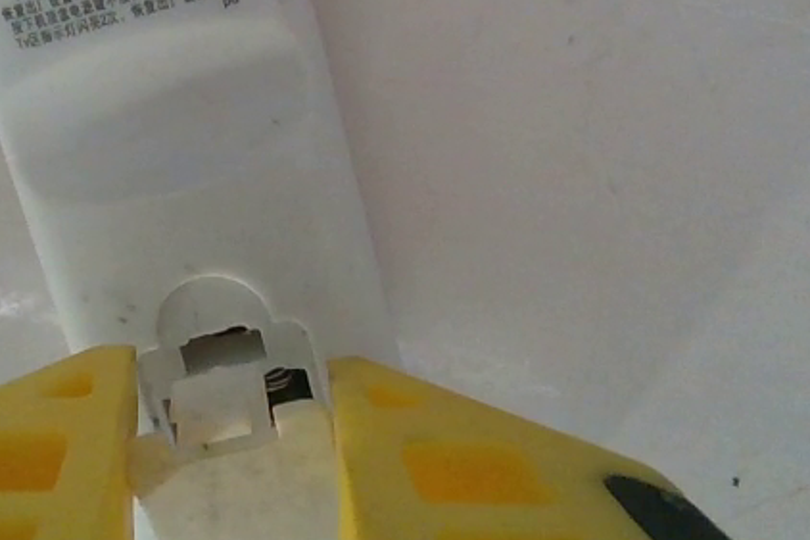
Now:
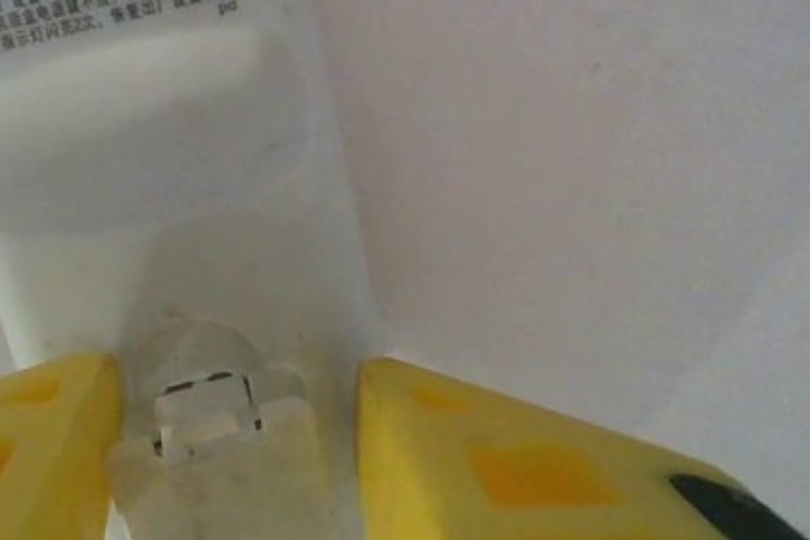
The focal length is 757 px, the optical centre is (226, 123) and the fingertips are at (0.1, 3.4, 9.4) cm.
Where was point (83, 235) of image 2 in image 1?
[114, 201]
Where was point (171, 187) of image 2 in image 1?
[188, 158]
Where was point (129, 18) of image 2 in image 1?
[147, 12]
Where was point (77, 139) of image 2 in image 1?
[107, 117]
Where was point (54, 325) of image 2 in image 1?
[90, 282]
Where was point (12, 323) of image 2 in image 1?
[56, 279]
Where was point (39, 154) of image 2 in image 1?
[75, 132]
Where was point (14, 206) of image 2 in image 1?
[55, 177]
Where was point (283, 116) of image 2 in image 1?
[282, 94]
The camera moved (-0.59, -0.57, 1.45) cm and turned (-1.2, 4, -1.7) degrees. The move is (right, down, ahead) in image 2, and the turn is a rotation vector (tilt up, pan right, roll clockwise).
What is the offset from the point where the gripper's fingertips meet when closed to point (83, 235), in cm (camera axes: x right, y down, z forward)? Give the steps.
In image 1: (114, 201)
Lens distortion: small
Without the rotation = (114, 201) rotated by (1.2, -4, 1.7) degrees = (58, 182)
Parallax in y = 182 − 235 = -53 px
Pixels from centre = 182 − 123 = 59 px
Depth = (focal length × move down − pixels from centre × move ahead) ÷ parallax = (757 × (-0.57) − 59 × 1.45) ÷ (-53) = (-431.49 − 85.55) ÷ (-53) = -517.04 ÷ (-53) = 9.8 cm
Right of the camera = (x − centre x) × depth ÷ focal length = (83 − 226) × 9.8 ÷ 757 = -1.9 cm
Down from the camera = (y − centre y) × depth ÷ focal length = (235 − 123) × 9.8 ÷ 757 = 1.4 cm
Offset = (right, down, depth) − fingertips = (-1.9, 1.4, 9.8) − (0.1, 3.4, 9.4) = (-2.0, -2.0, 0.4) cm
If I closed now, would that point be between the fingertips? maybe
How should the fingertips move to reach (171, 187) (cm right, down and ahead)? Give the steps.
In image 1: (188, 158)
Lens distortion: small
Without the rotation = (188, 158) rotated by (1.2, -4, 1.7) degrees = (134, 140)
Parallax in y = 140 − 187 = -47 px
Pixels from centre = 140 − 123 = 17 px
Depth = (focal length × move down − pixels from centre × move ahead) ÷ parallax = (757 × (-0.57) − 17 × 1.45) ÷ (-47) = (-431.49 − 24.65) ÷ (-47) = -456.14 ÷ (-47) = 9.7 cm
Right of the camera = (x − centre x) × depth ÷ focal length = (171 − 226) × 9.7 ÷ 757 = -0.7 cm
Down from the camera = (y − centre y) × depth ÷ focal length = (187 − 123) × 9.7 ÷ 757 = 0.8 cm
Offset = (right, down, depth) − fingertips = (-0.7, 0.8, 9.7) − (0.1, 3.4, 9.4) = (-0.8, -2.6, 0.3) cm
If I closed now, would that point be between the fingertips? no
